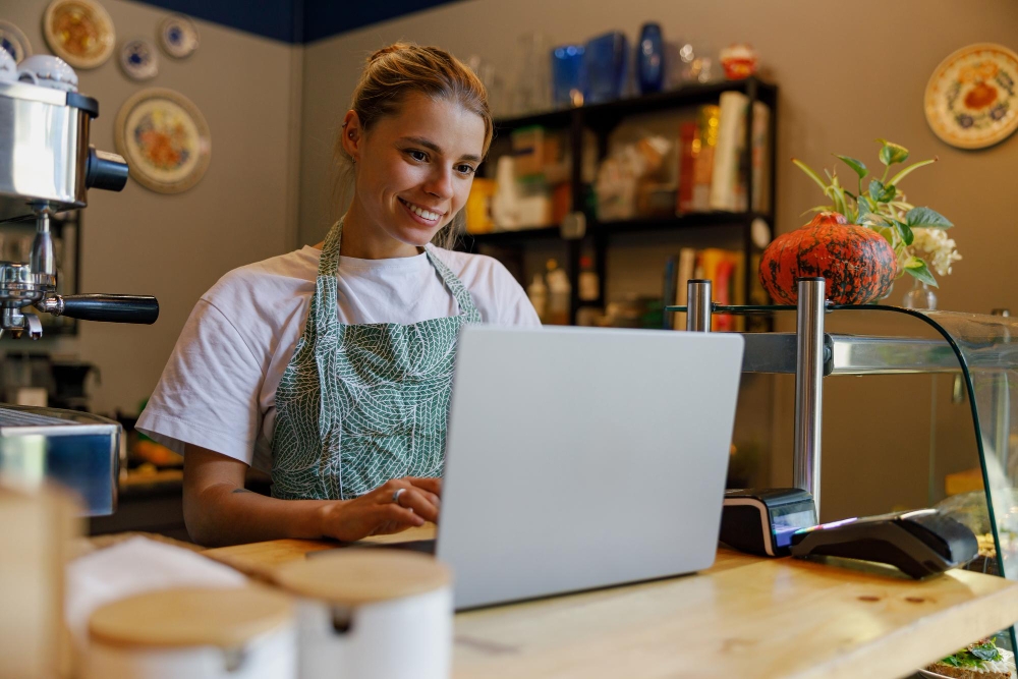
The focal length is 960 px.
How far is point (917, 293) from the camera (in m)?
2.293
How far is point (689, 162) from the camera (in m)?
3.303
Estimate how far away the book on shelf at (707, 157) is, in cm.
322.3
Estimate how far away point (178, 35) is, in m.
4.625
